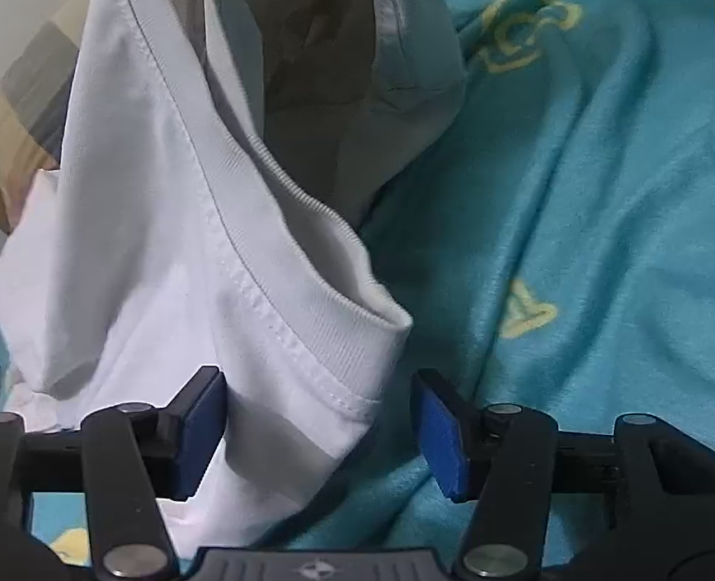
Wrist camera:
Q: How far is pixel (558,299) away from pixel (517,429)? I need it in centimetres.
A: 8
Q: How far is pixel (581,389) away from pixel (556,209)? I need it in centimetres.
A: 6
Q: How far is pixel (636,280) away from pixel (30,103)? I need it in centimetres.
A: 110
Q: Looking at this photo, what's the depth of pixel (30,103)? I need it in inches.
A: 38
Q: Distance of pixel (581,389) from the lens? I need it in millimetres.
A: 159
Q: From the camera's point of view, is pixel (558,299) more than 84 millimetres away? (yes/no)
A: yes
